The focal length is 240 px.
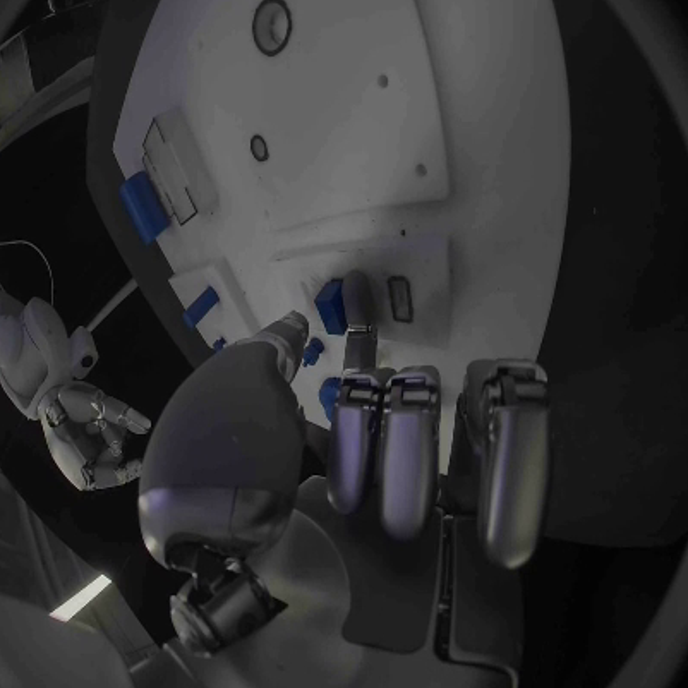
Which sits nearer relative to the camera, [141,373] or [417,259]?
[417,259]

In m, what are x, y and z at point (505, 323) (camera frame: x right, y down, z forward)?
(0.086, -0.009, 0.109)

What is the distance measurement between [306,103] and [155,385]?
145.2 centimetres

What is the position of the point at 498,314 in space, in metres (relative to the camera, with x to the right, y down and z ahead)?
(0.081, -0.012, 0.108)

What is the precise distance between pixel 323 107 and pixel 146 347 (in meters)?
1.435

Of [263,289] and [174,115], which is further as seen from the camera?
[263,289]

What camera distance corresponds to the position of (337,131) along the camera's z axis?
0.277ft

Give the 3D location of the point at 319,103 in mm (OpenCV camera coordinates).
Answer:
(-8, -82, 79)

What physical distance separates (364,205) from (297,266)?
6.0cm

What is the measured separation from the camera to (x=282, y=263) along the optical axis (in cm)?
14.8

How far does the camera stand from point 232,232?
0.165 m

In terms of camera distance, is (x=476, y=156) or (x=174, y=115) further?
(x=174, y=115)

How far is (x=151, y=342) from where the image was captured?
1028mm

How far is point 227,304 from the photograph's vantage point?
21.2cm

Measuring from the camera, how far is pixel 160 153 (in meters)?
0.119

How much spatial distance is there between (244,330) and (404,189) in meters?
0.193

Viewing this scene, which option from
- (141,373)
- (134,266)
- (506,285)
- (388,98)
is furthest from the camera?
(141,373)

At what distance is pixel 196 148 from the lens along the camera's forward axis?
12.4cm

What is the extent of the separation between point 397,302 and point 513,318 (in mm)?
64

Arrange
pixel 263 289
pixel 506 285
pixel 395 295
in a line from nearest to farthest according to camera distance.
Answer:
pixel 506 285, pixel 395 295, pixel 263 289

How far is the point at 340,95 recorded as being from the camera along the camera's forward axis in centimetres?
7.4

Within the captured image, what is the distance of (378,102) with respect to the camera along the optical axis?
71 mm

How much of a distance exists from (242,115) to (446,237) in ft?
0.380
